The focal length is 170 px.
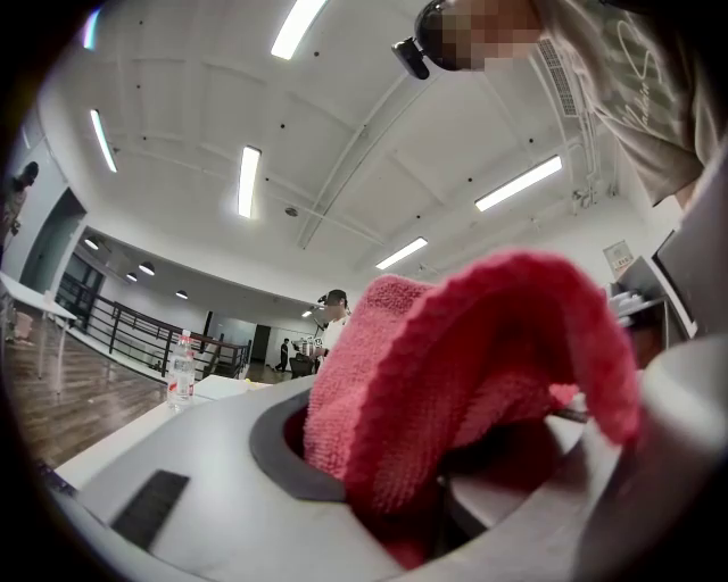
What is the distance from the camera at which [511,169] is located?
5.708 ft

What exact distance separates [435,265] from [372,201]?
6.022 ft

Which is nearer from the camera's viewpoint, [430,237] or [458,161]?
[458,161]

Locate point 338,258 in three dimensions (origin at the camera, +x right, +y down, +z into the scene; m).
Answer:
(-0.976, -0.610, 4.119)

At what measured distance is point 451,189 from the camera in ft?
7.624

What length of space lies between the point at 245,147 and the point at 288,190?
139.7cm

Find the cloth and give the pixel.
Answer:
(456, 363)

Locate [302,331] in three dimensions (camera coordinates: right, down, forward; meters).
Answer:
(-2.512, 1.595, 5.257)

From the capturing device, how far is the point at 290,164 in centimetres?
212.7

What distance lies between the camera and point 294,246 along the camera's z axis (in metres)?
3.552

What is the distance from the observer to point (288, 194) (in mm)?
2612

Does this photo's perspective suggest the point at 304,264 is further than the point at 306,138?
Yes

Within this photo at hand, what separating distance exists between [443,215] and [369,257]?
1.957 metres

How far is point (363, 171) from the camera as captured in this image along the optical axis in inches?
81.22

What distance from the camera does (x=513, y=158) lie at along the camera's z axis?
5.380 feet

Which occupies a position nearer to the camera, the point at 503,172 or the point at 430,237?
the point at 503,172

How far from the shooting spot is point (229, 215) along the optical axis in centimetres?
272.0

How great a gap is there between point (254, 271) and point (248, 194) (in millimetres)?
1671
